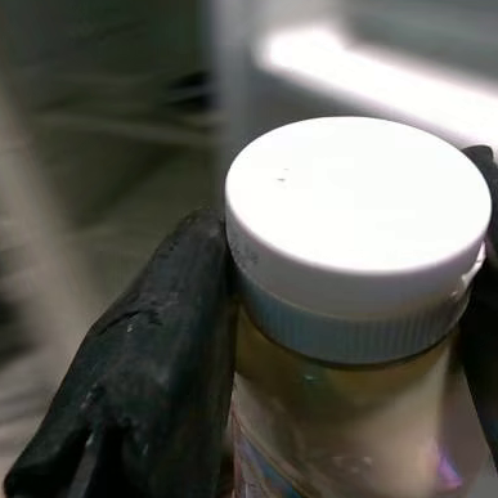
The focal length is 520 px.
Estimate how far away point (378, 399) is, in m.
0.073
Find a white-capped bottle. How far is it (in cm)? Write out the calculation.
Position in the image: (359, 215)
Endpoints: (243, 307), (463, 307)
Size in pixels = 463 - 243 = 220 px
Physical size ~ 3.1 cm
Depth = focal length * physical size / size in pixels = 520 * 3.1 / 220 = 7.3 cm
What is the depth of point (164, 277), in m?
0.067
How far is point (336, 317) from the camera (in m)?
0.065
